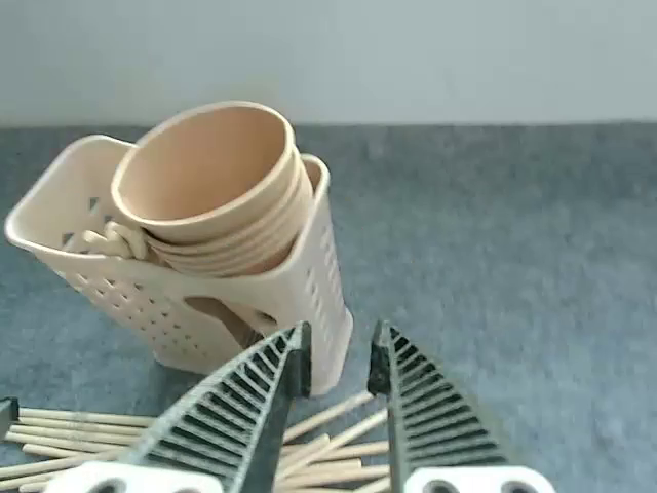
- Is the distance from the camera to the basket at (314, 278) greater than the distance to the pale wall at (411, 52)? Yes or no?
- No
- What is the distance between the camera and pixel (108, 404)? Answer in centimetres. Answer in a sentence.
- Looking through the camera, pixel (108, 404) is about 32.6 centimetres away.
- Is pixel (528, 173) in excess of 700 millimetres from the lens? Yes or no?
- No
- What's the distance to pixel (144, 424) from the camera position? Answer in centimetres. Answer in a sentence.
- In this image, the depth of pixel (144, 424) is roughly 30.9 centimetres.
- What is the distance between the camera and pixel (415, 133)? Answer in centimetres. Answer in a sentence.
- Looking through the camera, pixel (415, 133) is about 46.3 centimetres away.
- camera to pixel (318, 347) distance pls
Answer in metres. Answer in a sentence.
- The distance between the lens and pixel (318, 347) is 0.270 metres.
